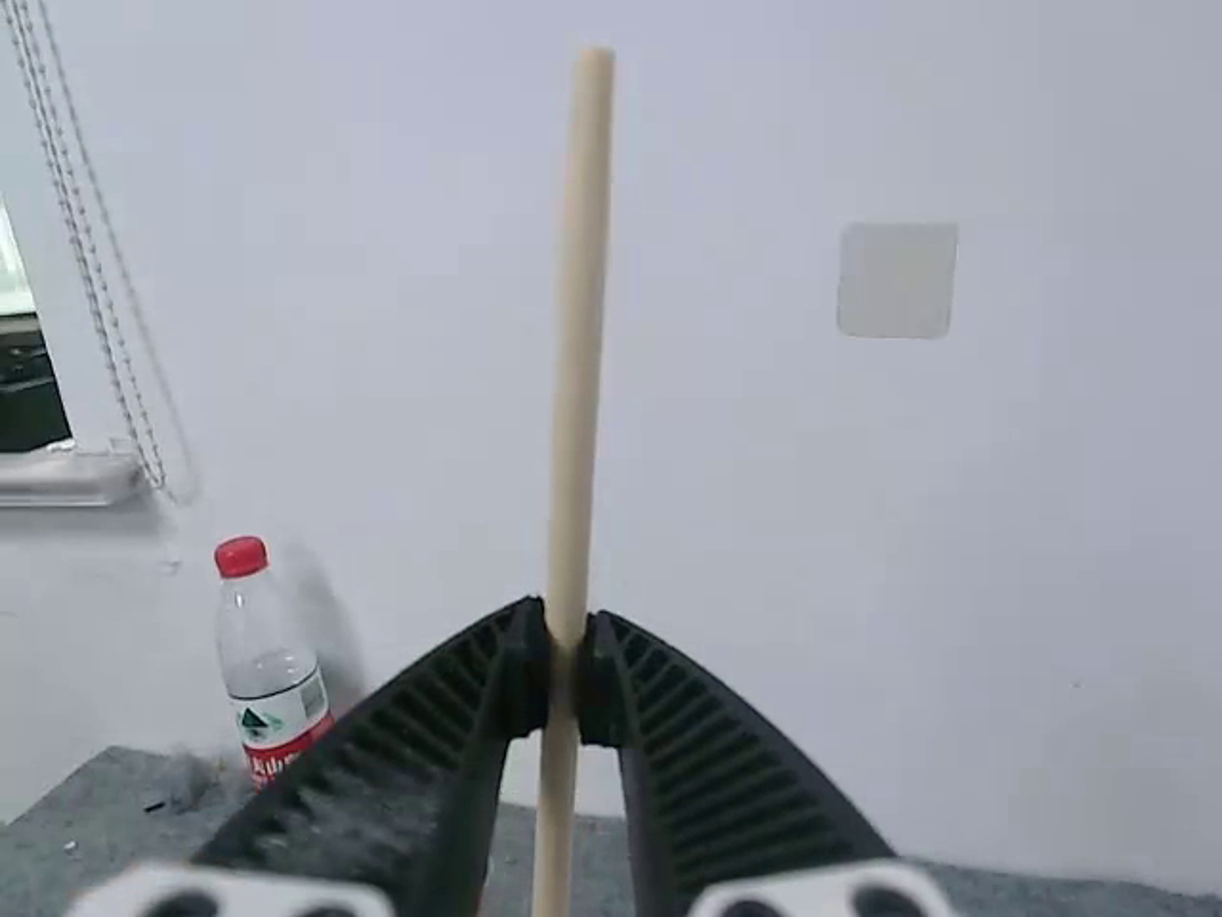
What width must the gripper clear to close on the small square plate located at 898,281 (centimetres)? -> 5.5
